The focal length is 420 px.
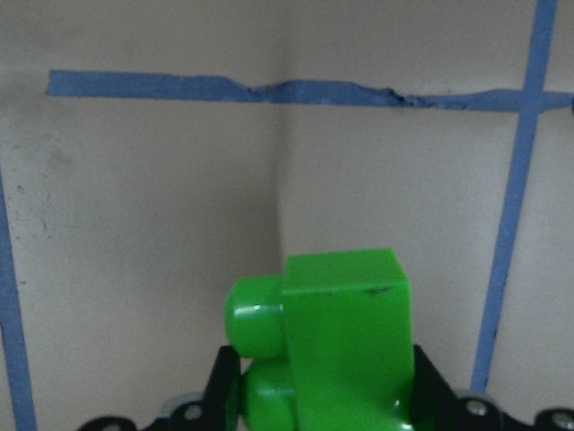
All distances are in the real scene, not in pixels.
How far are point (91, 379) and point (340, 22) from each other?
0.20 meters

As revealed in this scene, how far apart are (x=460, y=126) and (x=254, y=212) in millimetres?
103

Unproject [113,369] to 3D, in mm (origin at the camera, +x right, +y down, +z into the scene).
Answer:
(-88, 77, 208)

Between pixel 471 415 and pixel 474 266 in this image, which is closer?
pixel 471 415

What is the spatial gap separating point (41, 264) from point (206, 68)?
116mm

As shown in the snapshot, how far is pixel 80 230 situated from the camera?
18.8 centimetres

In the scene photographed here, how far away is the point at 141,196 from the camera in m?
0.19

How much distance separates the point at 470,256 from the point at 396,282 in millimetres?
106

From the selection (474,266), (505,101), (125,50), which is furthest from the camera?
(474,266)

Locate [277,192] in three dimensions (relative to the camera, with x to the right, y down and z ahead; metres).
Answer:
(-0.005, -0.011, 0.192)

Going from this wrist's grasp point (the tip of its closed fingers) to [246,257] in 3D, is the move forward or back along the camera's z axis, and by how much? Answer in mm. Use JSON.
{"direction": "forward", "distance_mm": 39}

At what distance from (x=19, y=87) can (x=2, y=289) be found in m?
0.09

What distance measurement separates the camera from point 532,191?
0.676 ft

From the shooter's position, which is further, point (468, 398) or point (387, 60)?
point (387, 60)

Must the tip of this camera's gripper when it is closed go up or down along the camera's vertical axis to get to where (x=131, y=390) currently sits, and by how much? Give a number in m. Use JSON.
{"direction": "down", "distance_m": 0.031}

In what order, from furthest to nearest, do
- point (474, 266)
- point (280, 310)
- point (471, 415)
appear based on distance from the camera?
1. point (474, 266)
2. point (280, 310)
3. point (471, 415)

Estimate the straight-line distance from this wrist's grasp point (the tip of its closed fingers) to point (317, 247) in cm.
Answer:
5.9

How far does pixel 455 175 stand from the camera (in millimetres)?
199

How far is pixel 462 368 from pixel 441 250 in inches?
2.87

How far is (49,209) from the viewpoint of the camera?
0.603 ft

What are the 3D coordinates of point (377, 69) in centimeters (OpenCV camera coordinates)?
(3.9, -6.4, 18.2)

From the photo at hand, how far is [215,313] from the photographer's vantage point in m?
0.20

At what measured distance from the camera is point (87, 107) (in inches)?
6.85

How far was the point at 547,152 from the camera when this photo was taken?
20.1 centimetres

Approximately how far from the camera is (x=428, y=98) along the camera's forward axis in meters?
0.19

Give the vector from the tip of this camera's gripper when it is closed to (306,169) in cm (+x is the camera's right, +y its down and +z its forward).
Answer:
(-0.4, -7.9, 3.1)
